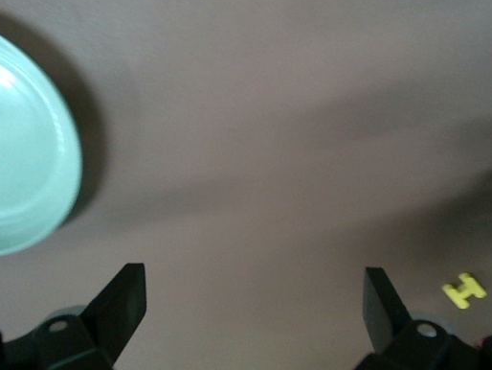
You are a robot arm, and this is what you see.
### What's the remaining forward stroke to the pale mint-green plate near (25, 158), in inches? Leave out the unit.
5.6

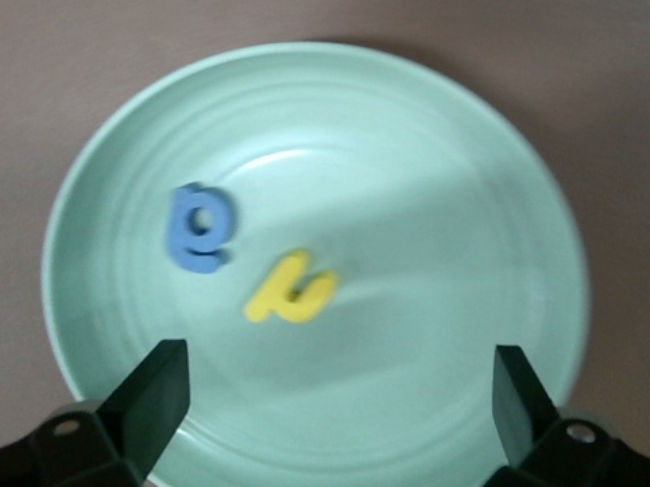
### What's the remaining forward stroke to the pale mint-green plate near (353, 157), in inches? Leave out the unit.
1.6

